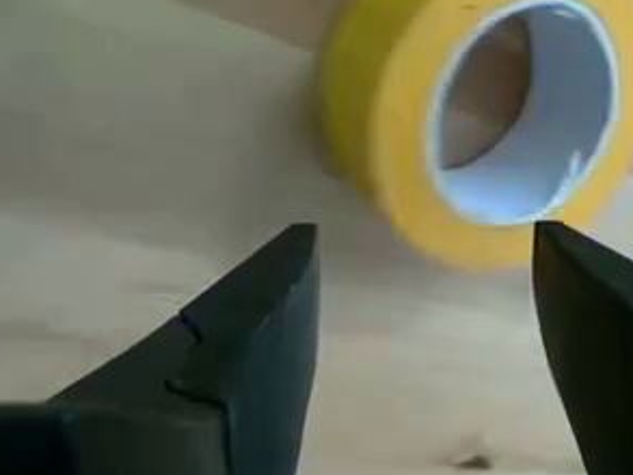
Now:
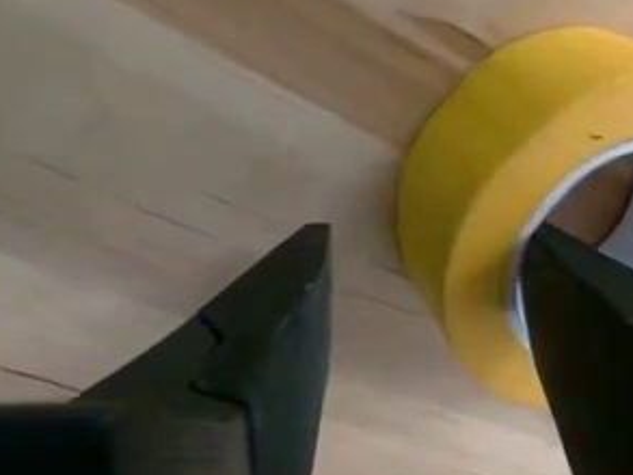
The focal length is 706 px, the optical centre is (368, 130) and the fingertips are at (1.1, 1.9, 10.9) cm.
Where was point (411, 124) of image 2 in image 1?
[322, 28]
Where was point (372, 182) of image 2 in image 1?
[295, 87]
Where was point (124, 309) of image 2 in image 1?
[93, 250]
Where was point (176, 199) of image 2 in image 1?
[121, 131]
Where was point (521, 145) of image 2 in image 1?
[409, 26]
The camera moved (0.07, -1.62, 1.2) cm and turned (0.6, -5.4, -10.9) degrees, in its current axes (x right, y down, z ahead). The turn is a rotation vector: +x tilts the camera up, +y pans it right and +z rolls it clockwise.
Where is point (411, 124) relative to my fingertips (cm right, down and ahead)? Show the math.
In image 1: (322, 28)
Lens distortion: small
With the camera's turn undone = (322, 28) rotated by (-0.6, 5.4, 10.9) degrees = (408, 35)
Shift in y = 35 - 124 = -89 px
Pixels from centre = 35 - 130 = -95 px
Depth = (focal length * move down - pixels from centre * move ahead) / shift = (706 * (-1.62) - (-95) * 1.2) / (-89) = (-1143.72 - (-114)) / (-89) = -1029.72 / (-89) = 11.6 cm
Right of the camera = (x - centre x) * depth / focal length = (411 - 368) * 11.6 / 706 = 0.7 cm
Down from the camera = (y - centre y) * depth / focal length = (124 - 130) * 11.6 / 706 = -0.1 cm
Offset = (right, down, depth) - fingertips = (0.7, -0.1, 11.6) - (1.1, 1.9, 10.9) = (-0.4, -2.0, 0.7) cm
Would closing now pinch that exact spot? maybe
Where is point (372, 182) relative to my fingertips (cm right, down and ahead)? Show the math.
In image 1: (295, 87)
Lens distortion: small
With the camera's turn undone = (295, 87) rotated by (-0.6, 5.4, 10.9) degrees = (370, 88)
Shift in y = 88 - 182 = -94 px
Pixels from centre = 88 - 130 = -42 px
Depth = (focal length * move down - pixels from centre * move ahead) / shift = (706 * (-1.62) - (-42) * 1.2) / (-94) = (-1143.72 - (-50.4)) / (-94) = -1093.32 / (-94) = 11.6 cm
Right of the camera = (x - centre x) * depth / focal length = (372 - 368) * 11.6 / 706 = 0.1 cm
Down from the camera = (y - centre y) * depth / focal length = (182 - 130) * 11.6 / 706 = 0.9 cm
Offset = (right, down, depth) - fingertips = (0.1, 0.9, 11.6) - (1.1, 1.9, 10.9) = (-1.0, -1.0, 0.7) cm
Would closing now pinch that exact spot? maybe
